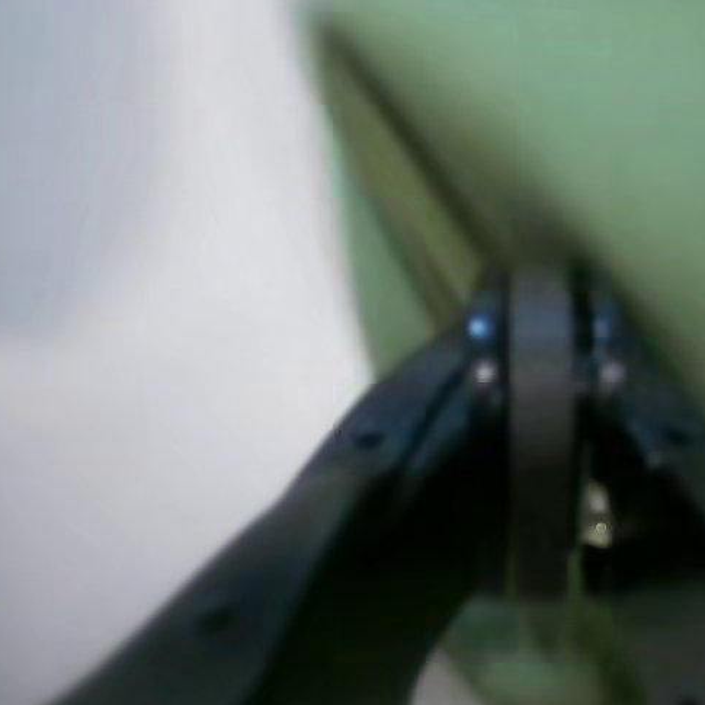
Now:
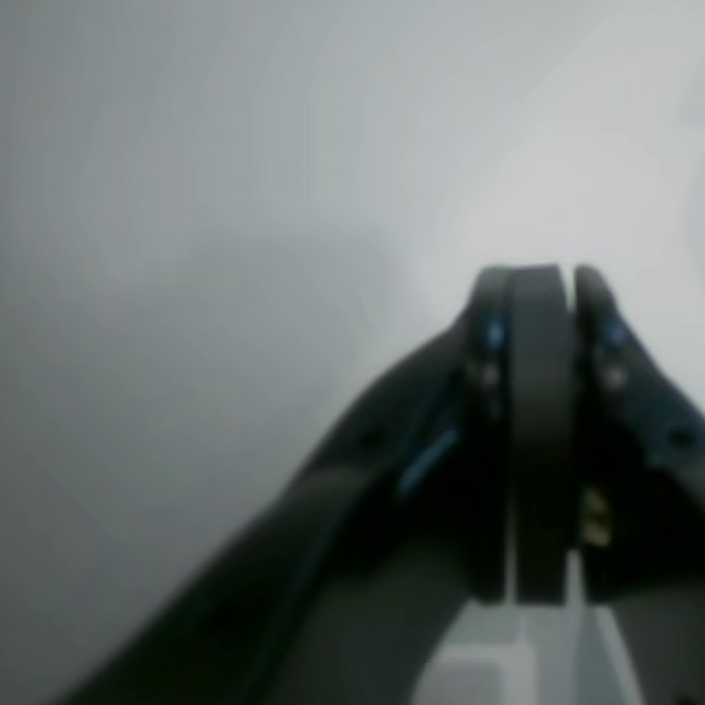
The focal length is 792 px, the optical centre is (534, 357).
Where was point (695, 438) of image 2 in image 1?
on the gripper
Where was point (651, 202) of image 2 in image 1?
out of view
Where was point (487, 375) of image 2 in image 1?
on the gripper
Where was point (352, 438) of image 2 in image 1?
on the gripper
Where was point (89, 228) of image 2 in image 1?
out of view
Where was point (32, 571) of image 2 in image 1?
out of view
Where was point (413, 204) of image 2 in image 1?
out of view
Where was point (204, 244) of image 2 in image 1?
out of view
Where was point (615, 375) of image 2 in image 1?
on the gripper
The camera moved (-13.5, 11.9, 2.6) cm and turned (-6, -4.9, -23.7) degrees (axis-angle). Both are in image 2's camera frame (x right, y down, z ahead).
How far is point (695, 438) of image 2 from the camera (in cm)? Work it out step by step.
Same point in image 1: it moves with the camera, so can't triangulate
Depth ≈ 8.3 cm
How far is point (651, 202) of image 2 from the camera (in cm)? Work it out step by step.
Same point in image 1: out of view, so can't triangulate
Depth ≈ 14.3 cm
